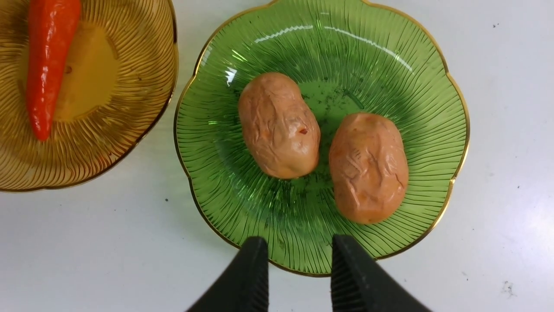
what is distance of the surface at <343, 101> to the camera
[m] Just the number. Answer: 0.382
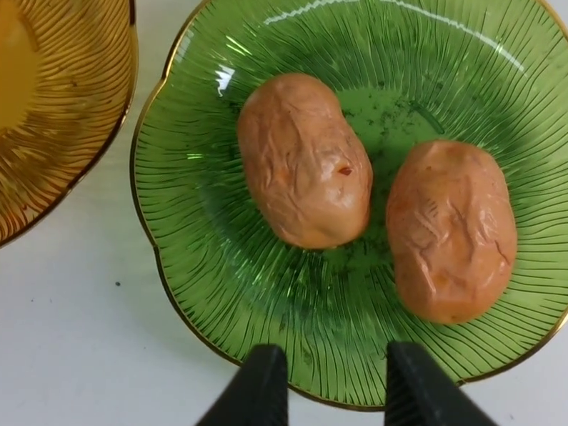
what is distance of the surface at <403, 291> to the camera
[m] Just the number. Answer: 0.329
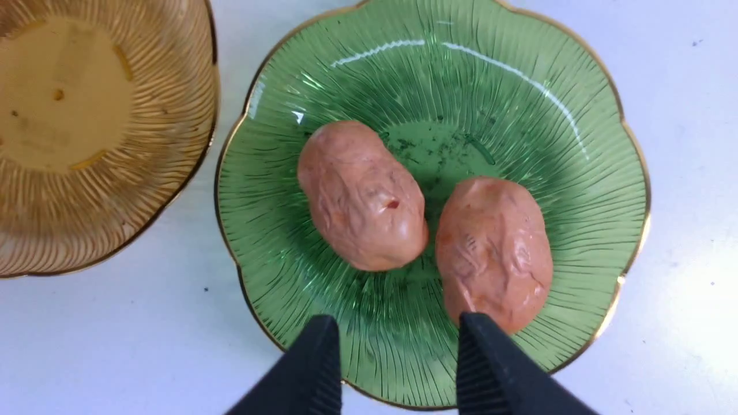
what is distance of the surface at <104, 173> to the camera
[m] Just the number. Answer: 0.347
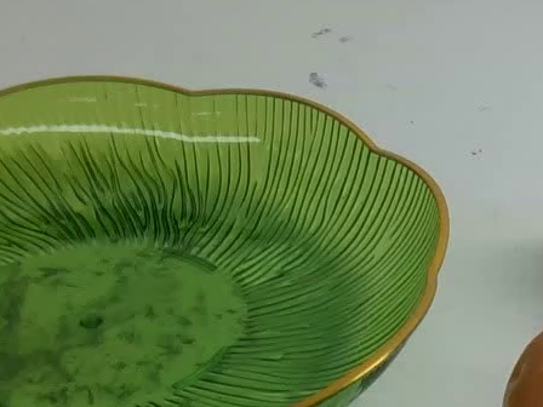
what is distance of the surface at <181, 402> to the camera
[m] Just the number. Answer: 0.367
